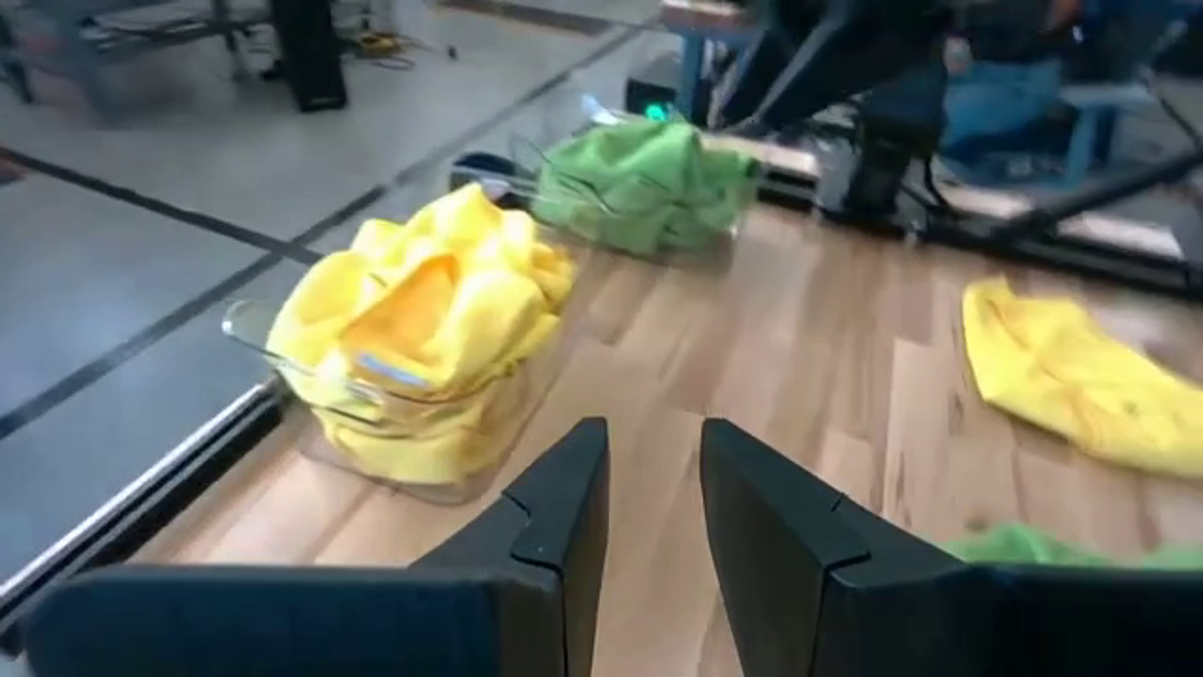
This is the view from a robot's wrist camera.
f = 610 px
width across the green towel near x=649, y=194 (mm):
136
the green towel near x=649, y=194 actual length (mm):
201
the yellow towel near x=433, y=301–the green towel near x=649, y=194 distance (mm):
291
